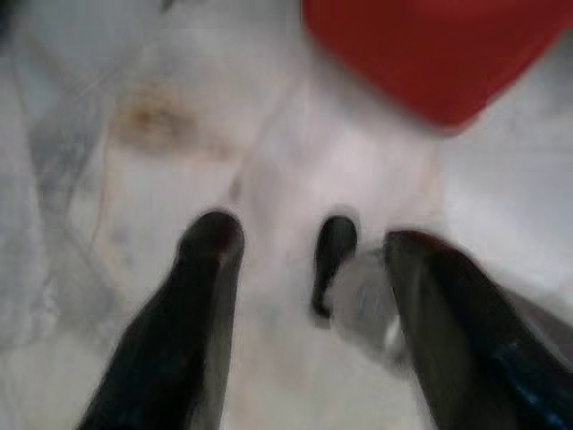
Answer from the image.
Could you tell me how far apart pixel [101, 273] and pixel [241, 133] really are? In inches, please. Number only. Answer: 14.1
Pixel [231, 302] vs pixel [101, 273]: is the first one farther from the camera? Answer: no
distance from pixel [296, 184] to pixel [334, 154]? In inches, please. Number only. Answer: 3.2
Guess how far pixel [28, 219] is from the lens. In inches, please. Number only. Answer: 26.1
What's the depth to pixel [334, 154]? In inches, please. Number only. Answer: 24.7
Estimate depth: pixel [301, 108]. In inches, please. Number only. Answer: 24.9
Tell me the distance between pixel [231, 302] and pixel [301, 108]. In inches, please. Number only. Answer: 22.7
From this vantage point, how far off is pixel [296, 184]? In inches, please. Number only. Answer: 24.9
